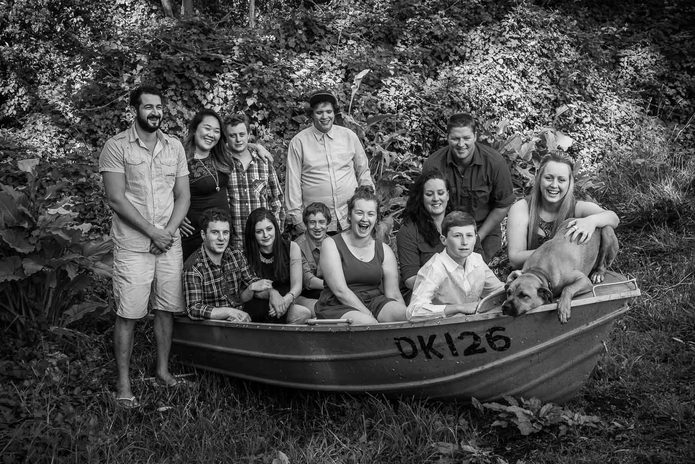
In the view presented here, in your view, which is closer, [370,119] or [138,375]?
[138,375]

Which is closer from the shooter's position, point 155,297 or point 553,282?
point 553,282

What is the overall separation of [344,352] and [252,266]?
3.60ft

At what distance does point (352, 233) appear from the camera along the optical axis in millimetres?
4211

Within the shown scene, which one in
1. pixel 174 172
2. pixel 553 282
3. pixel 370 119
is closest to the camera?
pixel 553 282

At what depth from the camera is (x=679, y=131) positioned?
30.5ft

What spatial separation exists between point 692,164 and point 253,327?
19.7 ft

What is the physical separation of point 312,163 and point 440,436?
2.54m

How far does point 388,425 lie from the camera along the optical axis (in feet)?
12.5

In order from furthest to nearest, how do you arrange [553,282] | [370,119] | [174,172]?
[370,119], [174,172], [553,282]

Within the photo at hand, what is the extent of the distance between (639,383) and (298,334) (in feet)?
7.88

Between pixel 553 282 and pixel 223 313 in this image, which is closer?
pixel 553 282

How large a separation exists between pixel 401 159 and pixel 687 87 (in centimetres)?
551

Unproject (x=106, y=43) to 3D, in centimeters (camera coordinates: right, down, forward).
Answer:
(-342, -267, 859)

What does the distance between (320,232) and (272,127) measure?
412cm

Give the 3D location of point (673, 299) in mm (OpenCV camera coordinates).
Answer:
(2793, 576, 5191)

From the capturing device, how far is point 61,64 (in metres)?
9.57

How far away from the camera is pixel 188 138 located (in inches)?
191

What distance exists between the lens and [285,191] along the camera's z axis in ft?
17.3

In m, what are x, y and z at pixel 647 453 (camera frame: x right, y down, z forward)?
(1.69, 1.24, 3.41)

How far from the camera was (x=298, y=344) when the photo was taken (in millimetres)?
3988

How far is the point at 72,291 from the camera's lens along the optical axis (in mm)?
4996

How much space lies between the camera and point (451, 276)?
3.82 metres
